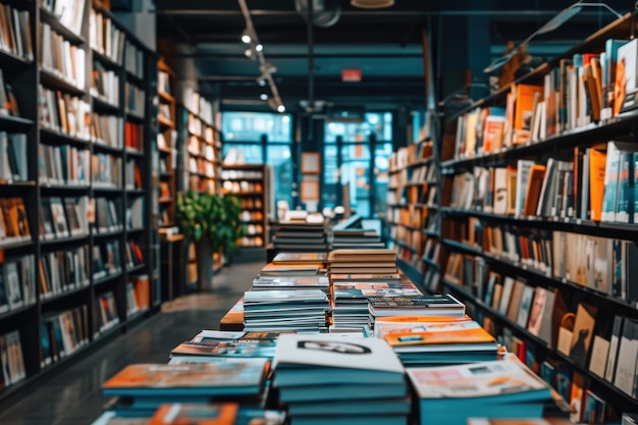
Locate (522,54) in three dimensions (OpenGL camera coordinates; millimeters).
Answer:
(1637, 1272, -5449)

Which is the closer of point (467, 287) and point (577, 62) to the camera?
point (577, 62)

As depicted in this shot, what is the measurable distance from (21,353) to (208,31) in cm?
790

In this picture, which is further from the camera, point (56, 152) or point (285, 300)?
point (56, 152)

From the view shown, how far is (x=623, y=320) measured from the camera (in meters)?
3.14

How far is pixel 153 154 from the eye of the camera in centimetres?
780

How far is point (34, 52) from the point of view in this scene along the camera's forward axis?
4.53 metres

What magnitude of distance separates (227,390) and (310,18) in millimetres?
7491

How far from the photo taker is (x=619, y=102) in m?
3.07

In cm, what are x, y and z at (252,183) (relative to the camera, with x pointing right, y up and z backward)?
(-170, 73, -1720)

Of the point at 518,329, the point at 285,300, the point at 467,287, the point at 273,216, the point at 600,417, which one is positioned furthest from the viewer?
the point at 273,216

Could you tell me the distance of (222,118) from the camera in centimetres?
2011

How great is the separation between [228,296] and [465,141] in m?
4.23

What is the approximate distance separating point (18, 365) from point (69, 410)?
531 millimetres

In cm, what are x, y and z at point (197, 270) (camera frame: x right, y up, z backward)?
(-180, -86, -1000)

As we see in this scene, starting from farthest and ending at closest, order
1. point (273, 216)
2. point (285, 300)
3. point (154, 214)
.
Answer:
point (273, 216)
point (154, 214)
point (285, 300)

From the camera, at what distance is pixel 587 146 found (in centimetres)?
400

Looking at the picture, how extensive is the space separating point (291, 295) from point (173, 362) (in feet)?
2.62

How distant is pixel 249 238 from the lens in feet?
56.9

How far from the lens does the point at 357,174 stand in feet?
69.5

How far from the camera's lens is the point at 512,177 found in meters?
4.89

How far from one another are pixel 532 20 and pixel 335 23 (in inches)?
126

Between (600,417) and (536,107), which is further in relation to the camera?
(536,107)
